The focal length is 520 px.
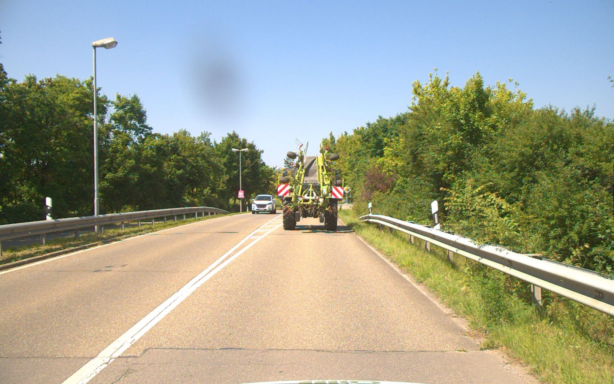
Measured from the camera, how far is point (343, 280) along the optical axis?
8808mm

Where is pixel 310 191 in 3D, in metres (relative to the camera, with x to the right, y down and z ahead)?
(-0.07, 0.12, 20.57)

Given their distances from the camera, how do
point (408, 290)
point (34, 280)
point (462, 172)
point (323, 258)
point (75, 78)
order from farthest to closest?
point (75, 78) > point (462, 172) > point (323, 258) > point (34, 280) > point (408, 290)

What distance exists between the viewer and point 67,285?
26.3 ft

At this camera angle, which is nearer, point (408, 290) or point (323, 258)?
point (408, 290)

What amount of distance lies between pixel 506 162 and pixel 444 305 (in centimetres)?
543

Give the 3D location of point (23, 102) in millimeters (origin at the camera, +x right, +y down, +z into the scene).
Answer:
(-11586, -3294, 20701)

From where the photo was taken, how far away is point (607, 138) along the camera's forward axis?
9.15 meters

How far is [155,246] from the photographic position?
14.2m

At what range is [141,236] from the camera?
699 inches

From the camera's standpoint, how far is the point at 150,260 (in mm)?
11205

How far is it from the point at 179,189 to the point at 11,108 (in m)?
27.5

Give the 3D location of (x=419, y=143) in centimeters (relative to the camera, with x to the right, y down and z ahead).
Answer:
(367, -149, 1766)

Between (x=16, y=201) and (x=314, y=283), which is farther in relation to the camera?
(x=16, y=201)

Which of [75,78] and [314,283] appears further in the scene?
[75,78]

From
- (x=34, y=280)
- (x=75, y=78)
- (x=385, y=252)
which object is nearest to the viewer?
(x=34, y=280)

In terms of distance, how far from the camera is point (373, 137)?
158ft

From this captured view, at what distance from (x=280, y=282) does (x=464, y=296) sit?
10.1 feet

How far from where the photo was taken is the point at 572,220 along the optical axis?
8693 mm

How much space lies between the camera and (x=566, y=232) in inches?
355

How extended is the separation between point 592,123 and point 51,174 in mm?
23293

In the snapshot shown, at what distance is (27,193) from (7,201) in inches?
97.7

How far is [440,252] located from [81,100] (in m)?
20.1
